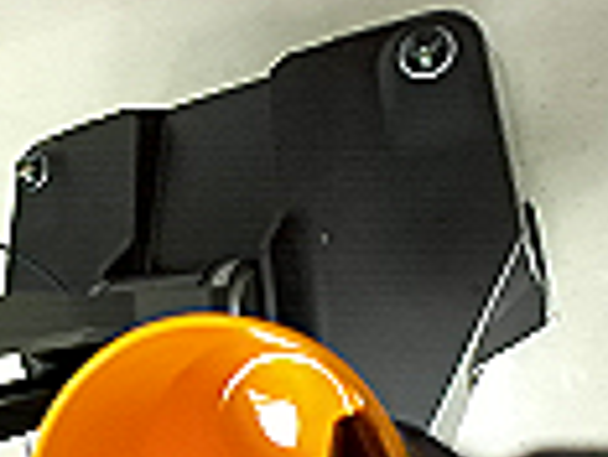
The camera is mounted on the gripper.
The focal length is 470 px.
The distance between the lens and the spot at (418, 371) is 15.7 inches.
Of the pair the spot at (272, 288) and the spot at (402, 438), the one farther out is the spot at (272, 288).
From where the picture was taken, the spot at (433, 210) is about 16.8 inches away.
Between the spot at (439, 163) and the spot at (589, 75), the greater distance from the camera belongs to the spot at (589, 75).
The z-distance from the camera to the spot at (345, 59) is 19.3 inches.
